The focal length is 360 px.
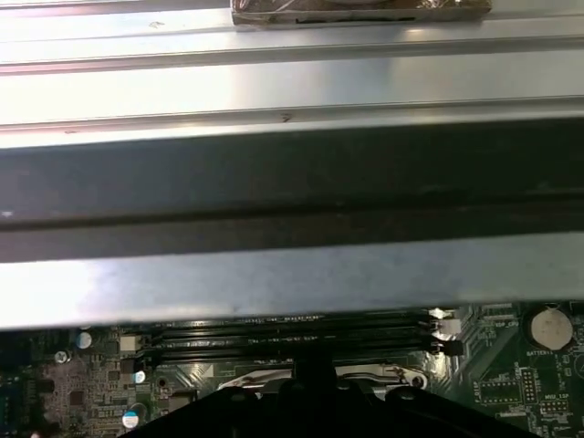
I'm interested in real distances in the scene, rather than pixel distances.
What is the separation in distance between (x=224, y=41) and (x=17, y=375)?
0.719ft

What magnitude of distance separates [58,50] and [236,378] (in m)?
0.227

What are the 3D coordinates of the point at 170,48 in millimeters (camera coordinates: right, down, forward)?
(-76, -110, 228)

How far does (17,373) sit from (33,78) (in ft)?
0.572

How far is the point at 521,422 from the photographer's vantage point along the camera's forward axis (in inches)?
6.89

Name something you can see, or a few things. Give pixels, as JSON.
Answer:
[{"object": "computer case wall", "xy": [292, 275]}]

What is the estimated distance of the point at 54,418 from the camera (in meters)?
0.177

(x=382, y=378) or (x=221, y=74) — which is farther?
(x=221, y=74)

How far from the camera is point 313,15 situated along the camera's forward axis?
0.729 feet

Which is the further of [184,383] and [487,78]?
[487,78]

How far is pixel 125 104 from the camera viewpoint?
0.734 feet

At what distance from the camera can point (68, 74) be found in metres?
0.226

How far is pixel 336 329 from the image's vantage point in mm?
180

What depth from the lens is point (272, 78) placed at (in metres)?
0.225

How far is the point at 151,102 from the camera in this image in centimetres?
22.4

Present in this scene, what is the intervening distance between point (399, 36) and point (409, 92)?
0.038 m

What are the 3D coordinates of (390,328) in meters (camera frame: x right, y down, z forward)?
(0.048, 0.051, 0.174)
